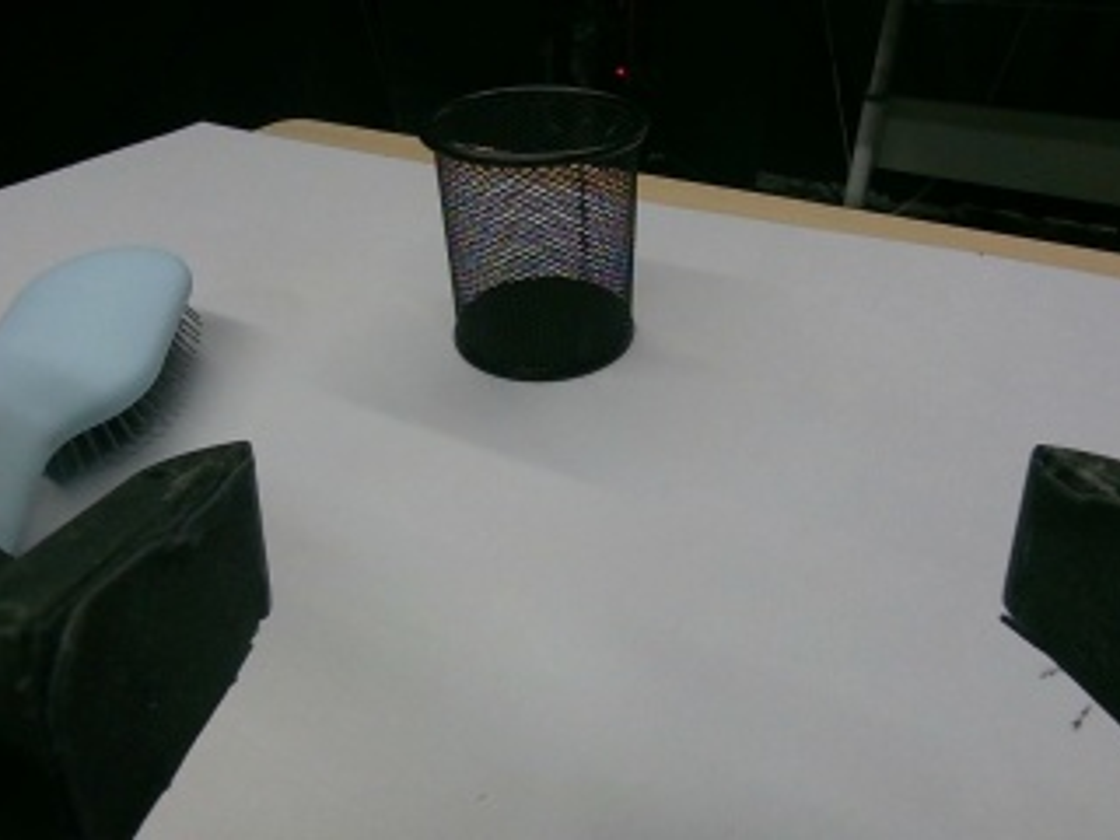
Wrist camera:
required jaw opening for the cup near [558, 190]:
2.9 inches
